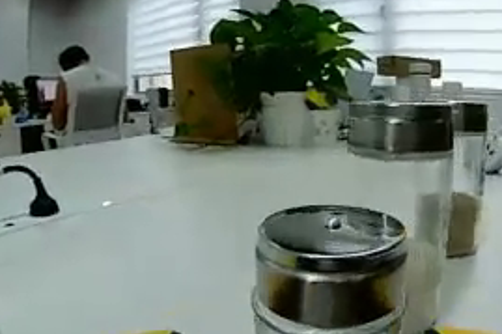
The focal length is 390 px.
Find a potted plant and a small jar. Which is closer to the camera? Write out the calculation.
Potted plant: at (292, 49), depth ≈ 84.2 cm
Small jar: at (329, 260), depth ≈ 9.4 cm
Depths: 9.4 < 84.2
Answer: small jar
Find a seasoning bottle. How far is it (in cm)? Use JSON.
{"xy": [400, 139], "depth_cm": 17.3}
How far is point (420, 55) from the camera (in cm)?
232.9
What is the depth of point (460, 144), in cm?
27.4
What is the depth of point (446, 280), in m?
0.255
